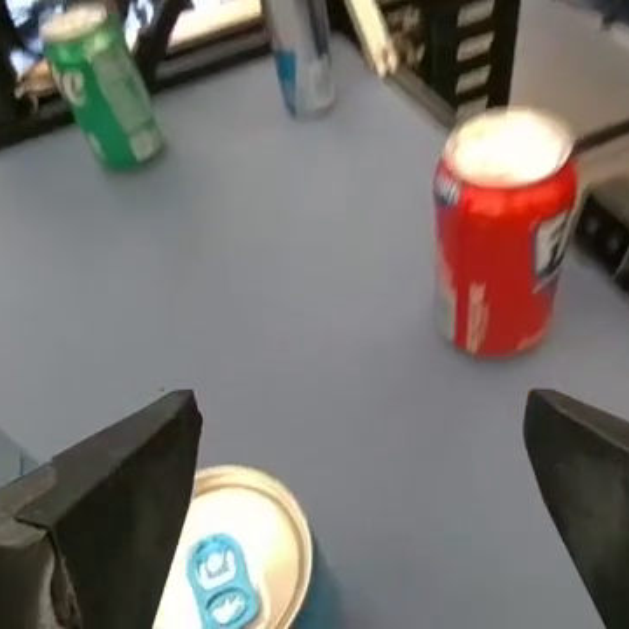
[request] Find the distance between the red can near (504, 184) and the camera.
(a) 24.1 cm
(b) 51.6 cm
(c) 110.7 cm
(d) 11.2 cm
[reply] (a)
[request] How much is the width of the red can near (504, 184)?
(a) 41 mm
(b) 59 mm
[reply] (b)
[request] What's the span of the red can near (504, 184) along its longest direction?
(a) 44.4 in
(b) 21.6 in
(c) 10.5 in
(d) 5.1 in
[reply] (d)
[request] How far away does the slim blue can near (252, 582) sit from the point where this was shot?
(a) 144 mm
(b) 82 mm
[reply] (a)
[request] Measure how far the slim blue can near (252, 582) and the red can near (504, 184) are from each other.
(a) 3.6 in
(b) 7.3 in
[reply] (b)
